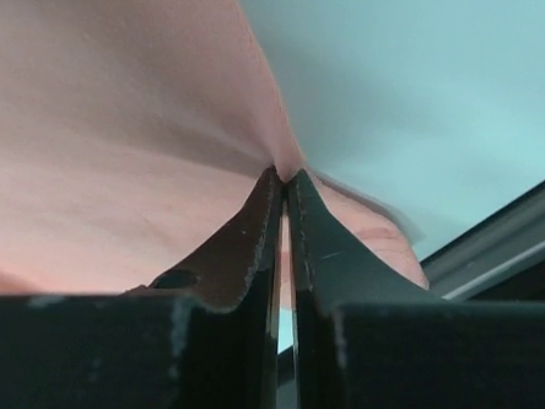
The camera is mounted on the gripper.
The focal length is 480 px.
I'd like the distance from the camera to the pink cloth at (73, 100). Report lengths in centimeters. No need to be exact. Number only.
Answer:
13
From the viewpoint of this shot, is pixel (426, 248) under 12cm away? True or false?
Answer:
False
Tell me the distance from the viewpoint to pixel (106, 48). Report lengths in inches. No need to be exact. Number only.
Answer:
5
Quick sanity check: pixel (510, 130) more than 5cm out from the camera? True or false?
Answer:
True
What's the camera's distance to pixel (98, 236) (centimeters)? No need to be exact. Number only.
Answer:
17
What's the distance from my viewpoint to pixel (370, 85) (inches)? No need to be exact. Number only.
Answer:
4
